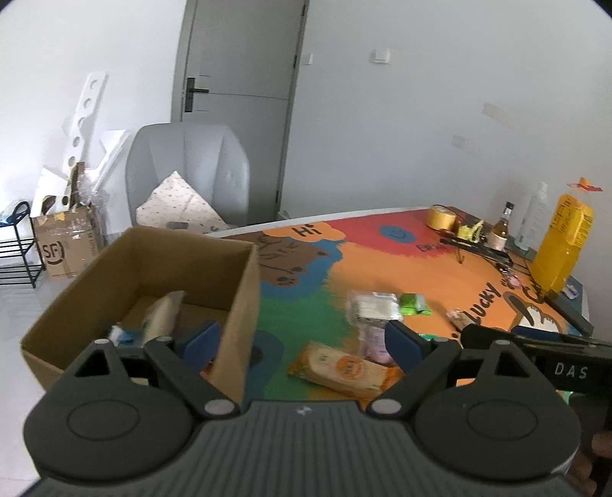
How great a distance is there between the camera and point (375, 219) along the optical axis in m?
0.725

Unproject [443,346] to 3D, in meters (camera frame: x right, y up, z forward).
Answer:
(0.050, -0.032, 0.089)

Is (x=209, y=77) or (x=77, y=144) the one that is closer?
(x=77, y=144)

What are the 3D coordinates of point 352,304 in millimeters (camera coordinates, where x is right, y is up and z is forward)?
(64, -64, 367)

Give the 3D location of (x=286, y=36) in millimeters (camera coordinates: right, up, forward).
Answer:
(-123, 1602, 1616)

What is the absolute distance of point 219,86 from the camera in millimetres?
1598

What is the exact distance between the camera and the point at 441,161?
1.081m

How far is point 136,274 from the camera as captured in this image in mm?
310

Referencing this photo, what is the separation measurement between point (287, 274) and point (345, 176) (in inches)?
51.31

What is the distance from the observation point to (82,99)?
1.099 meters

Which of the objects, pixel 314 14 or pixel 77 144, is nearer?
pixel 77 144

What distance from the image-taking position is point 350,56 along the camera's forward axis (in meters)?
1.361

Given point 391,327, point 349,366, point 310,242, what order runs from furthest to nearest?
point 310,242 → point 349,366 → point 391,327

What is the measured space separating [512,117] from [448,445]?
117.8 centimetres

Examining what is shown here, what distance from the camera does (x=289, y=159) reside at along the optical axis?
82.63 inches

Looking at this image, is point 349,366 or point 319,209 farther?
point 319,209

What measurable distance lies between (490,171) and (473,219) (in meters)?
0.212

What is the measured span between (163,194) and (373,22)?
4.659 ft

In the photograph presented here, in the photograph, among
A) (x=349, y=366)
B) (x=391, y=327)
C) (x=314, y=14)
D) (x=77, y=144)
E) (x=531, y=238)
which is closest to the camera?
(x=391, y=327)

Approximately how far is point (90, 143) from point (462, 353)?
1954 millimetres

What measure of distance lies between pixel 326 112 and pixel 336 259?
57.67 inches

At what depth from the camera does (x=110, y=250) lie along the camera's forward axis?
249mm

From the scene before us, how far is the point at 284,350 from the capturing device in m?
0.311
